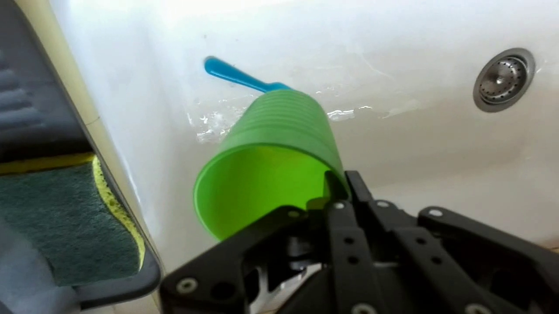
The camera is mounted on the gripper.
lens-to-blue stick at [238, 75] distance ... 17.7 inches
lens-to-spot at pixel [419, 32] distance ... 18.4 inches
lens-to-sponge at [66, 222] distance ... 9.7 inches
